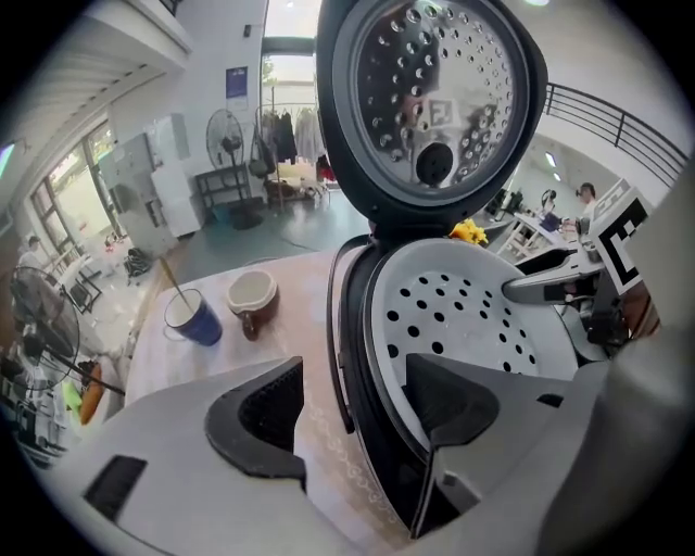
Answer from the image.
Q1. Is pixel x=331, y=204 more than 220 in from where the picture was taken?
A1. nope

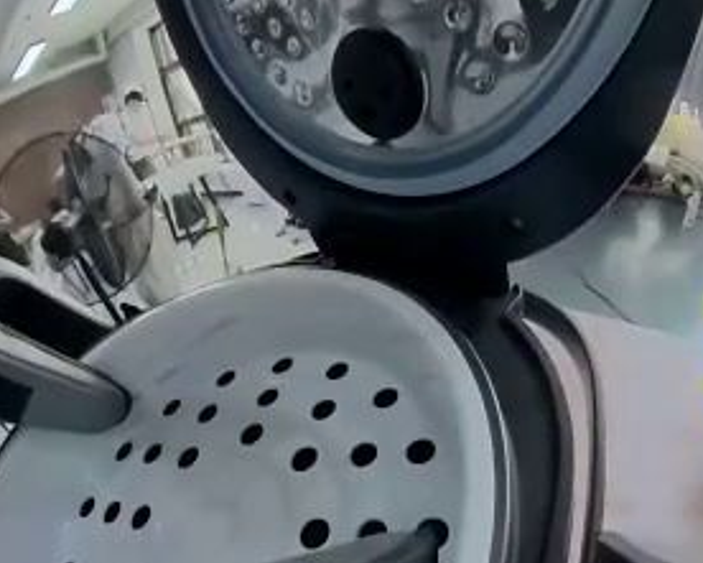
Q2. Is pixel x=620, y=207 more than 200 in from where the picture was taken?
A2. nope

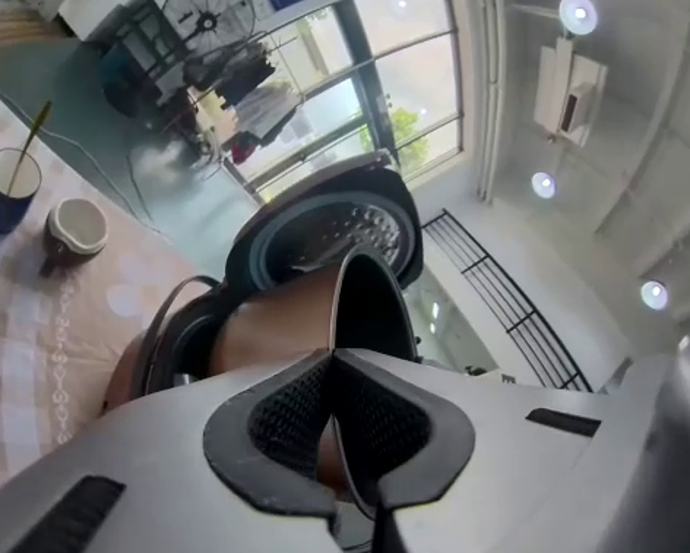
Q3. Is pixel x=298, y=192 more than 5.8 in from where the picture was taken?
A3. yep

